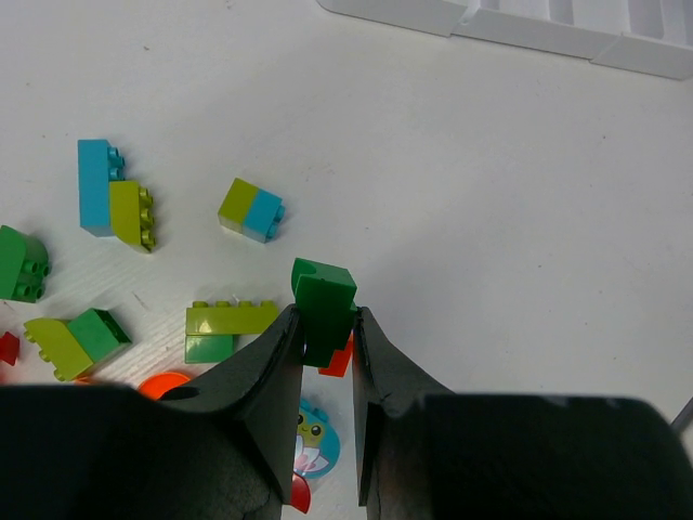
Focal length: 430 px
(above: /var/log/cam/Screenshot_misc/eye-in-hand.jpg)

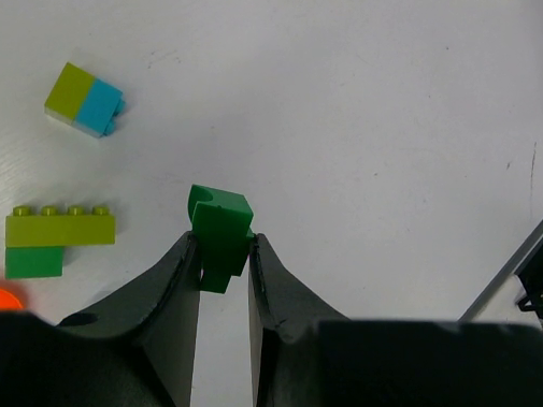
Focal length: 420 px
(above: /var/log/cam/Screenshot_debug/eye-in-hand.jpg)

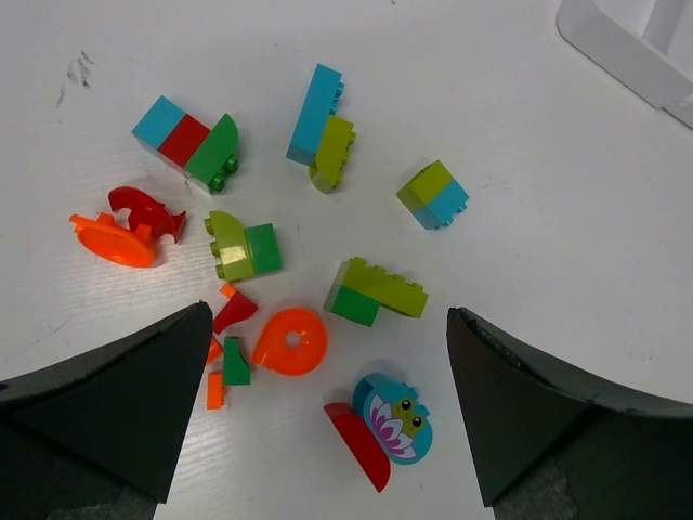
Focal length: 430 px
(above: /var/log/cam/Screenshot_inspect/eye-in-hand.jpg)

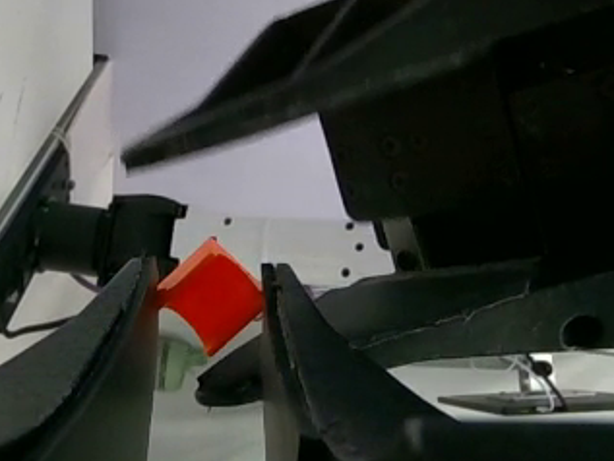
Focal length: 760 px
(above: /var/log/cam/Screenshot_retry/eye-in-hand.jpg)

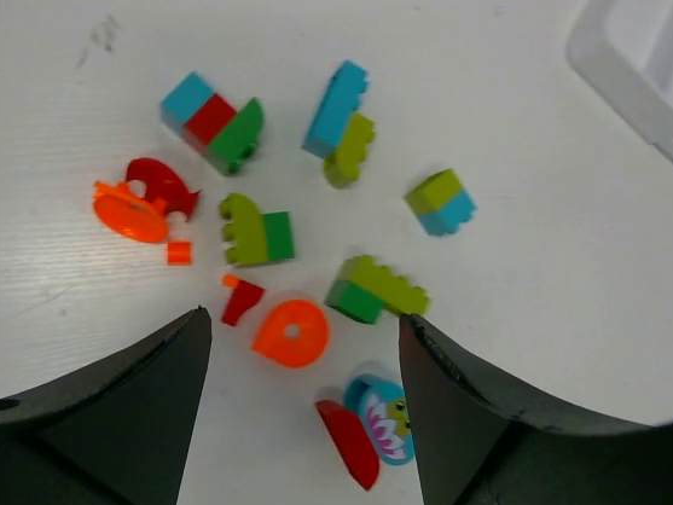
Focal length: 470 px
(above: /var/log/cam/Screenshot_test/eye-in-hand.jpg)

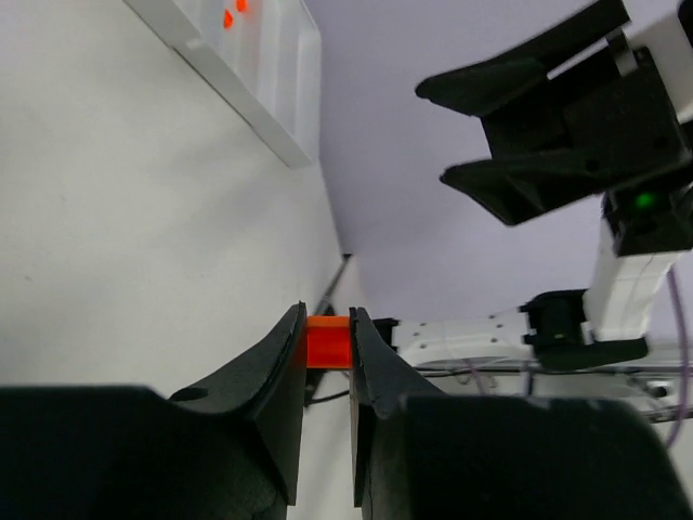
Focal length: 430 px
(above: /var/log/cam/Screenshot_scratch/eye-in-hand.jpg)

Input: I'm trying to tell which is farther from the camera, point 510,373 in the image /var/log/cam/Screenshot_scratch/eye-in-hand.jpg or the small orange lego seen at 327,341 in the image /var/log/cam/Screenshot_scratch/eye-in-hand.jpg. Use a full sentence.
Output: Depth comparison of point 510,373 in the image /var/log/cam/Screenshot_scratch/eye-in-hand.jpg and the small orange lego seen at 327,341 in the image /var/log/cam/Screenshot_scratch/eye-in-hand.jpg: the farther is point 510,373 in the image /var/log/cam/Screenshot_scratch/eye-in-hand.jpg.
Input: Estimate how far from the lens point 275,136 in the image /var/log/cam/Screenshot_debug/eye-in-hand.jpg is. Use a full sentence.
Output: Point 275,136 in the image /var/log/cam/Screenshot_debug/eye-in-hand.jpg is at a depth of 355 millimeters.
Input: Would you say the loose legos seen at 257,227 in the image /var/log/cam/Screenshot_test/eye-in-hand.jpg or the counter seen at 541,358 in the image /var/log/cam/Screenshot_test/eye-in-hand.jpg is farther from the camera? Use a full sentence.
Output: Comparing the counter seen at 541,358 in the image /var/log/cam/Screenshot_test/eye-in-hand.jpg and the loose legos seen at 257,227 in the image /var/log/cam/Screenshot_test/eye-in-hand.jpg, the more distant object is the counter.
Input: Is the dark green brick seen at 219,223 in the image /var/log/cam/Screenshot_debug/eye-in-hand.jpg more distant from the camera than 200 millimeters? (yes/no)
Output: no
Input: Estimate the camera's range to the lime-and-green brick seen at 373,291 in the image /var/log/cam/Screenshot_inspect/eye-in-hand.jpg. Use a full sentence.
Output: Measured from the camera, the lime-and-green brick seen at 373,291 in the image /var/log/cam/Screenshot_inspect/eye-in-hand.jpg is 300 millimeters away.
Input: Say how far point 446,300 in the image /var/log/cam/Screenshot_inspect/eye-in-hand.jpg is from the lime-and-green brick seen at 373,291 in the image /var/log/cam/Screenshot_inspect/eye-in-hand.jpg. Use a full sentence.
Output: From point 446,300 in the image /var/log/cam/Screenshot_inspect/eye-in-hand.jpg to the lime-and-green brick seen at 373,291 in the image /var/log/cam/Screenshot_inspect/eye-in-hand.jpg it is 78 millimeters.
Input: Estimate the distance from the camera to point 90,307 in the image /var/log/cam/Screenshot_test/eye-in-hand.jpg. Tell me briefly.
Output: Point 90,307 in the image /var/log/cam/Screenshot_test/eye-in-hand.jpg sits 300 millimeters from the camera.
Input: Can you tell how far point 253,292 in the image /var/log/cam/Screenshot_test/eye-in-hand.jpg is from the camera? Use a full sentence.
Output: Point 253,292 in the image /var/log/cam/Screenshot_test/eye-in-hand.jpg appears at a camera distance of 320 millimeters.
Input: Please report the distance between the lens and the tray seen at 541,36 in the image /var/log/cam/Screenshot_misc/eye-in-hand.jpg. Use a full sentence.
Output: The tray seen at 541,36 in the image /var/log/cam/Screenshot_misc/eye-in-hand.jpg has a depth from the camera of 410 millimeters.
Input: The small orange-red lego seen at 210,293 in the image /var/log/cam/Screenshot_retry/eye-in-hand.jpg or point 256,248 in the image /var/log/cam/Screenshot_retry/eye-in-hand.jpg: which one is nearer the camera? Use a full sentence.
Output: Of the two, the small orange-red lego seen at 210,293 in the image /var/log/cam/Screenshot_retry/eye-in-hand.jpg and point 256,248 in the image /var/log/cam/Screenshot_retry/eye-in-hand.jpg, the one nearest the camera is the small orange-red lego seen at 210,293 in the image /var/log/cam/Screenshot_retry/eye-in-hand.jpg.
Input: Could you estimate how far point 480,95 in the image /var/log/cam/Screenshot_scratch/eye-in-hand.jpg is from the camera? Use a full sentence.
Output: The range from the camera to point 480,95 in the image /var/log/cam/Screenshot_scratch/eye-in-hand.jpg is 278 millimeters.
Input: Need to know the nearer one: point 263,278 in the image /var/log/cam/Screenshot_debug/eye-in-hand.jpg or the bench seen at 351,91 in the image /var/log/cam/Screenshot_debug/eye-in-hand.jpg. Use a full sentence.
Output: Depth-wise, of point 263,278 in the image /var/log/cam/Screenshot_debug/eye-in-hand.jpg and the bench seen at 351,91 in the image /var/log/cam/Screenshot_debug/eye-in-hand.jpg, the nearer is point 263,278 in the image /var/log/cam/Screenshot_debug/eye-in-hand.jpg.
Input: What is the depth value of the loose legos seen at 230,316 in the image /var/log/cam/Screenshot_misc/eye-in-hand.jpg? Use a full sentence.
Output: The loose legos seen at 230,316 in the image /var/log/cam/Screenshot_misc/eye-in-hand.jpg sits 298 millimeters from the camera.
